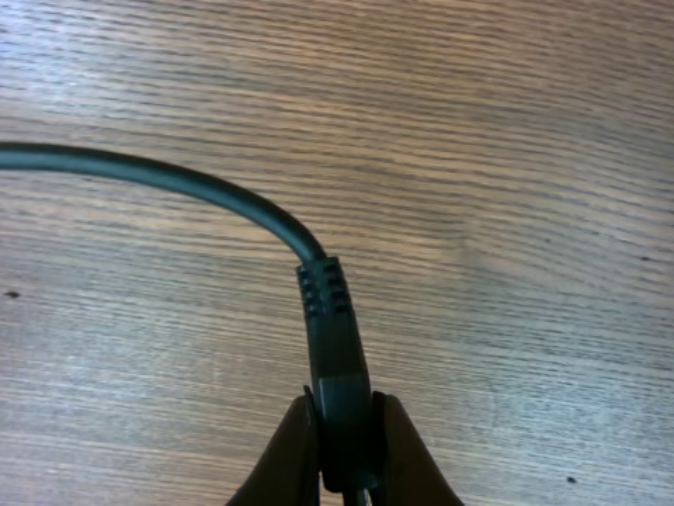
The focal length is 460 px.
If you measured straight from pixel column 423, row 336 to pixel column 494, row 297 with a ruler, what would you get, in cm?
3 cm
Between pixel column 127, row 454 and pixel column 612, row 124, what's closest to the camera?
A) pixel column 612, row 124
B) pixel column 127, row 454
A)
please estimate depth for pixel column 552, row 191
A) 14 cm
B) 6 cm
A)
Checking: how far is pixel column 494, row 297 from my camera right now?
A) 11 cm
B) 15 cm
C) 7 cm
D) 5 cm
B)
Camera distance of pixel column 552, row 145?
A) 13 cm
B) 8 cm
C) 4 cm
A)
How much is the distance from pixel column 612, row 124 to pixel column 127, row 454?
A) 21 cm
B) 31 cm
A)
